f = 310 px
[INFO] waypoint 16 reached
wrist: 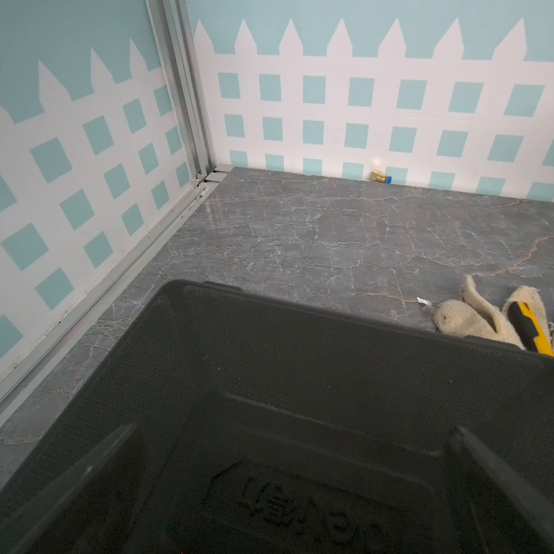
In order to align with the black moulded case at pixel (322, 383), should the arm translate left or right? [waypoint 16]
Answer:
Right
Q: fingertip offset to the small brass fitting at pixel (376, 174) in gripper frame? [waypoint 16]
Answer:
Right: 0.119 m, then up: 0.003 m, then forward: 0.376 m
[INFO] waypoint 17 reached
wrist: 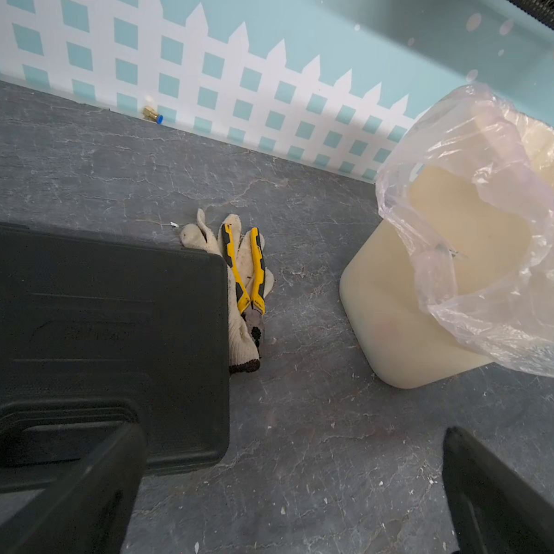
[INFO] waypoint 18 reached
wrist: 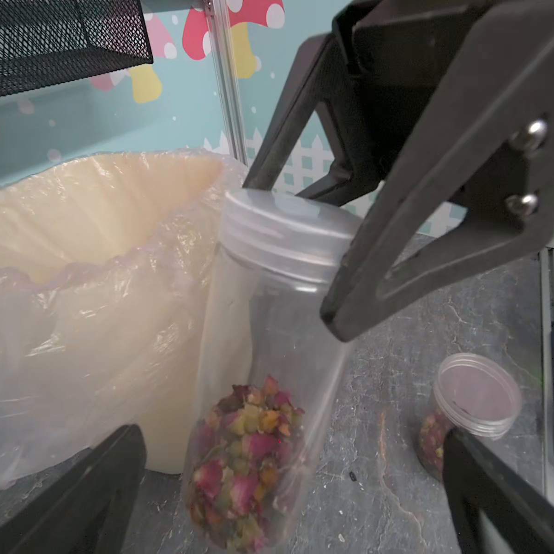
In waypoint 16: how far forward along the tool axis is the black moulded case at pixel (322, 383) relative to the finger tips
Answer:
0.042 m
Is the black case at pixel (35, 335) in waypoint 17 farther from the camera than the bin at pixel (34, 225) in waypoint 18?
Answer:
No
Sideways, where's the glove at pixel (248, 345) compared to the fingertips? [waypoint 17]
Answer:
Left: 0.045 m
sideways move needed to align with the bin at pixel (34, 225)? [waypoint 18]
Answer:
Left: 0.247 m
